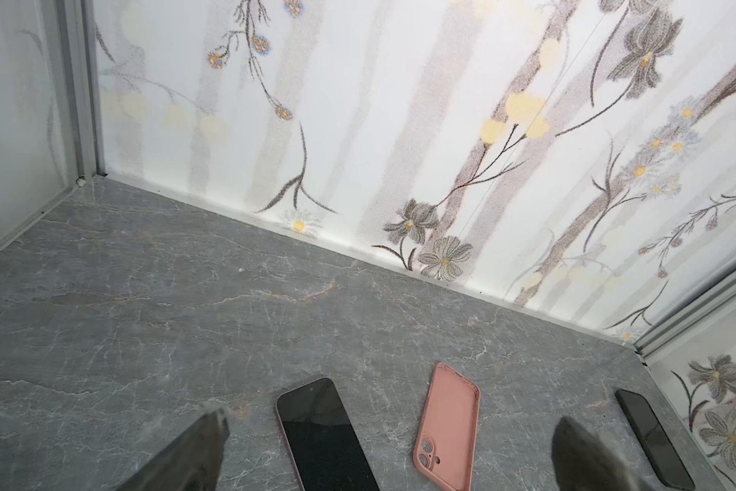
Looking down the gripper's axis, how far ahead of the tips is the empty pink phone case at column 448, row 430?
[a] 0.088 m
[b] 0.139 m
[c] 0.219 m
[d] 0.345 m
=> c
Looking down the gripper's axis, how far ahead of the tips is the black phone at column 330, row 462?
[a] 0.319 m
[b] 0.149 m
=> b
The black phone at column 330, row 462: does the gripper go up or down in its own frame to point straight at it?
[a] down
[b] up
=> a
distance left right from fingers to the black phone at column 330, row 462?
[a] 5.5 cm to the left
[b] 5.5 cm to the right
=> a
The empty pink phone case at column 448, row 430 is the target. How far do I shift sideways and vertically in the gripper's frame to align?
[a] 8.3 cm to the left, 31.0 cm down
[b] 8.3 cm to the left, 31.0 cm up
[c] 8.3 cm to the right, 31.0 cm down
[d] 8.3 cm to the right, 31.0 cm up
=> c
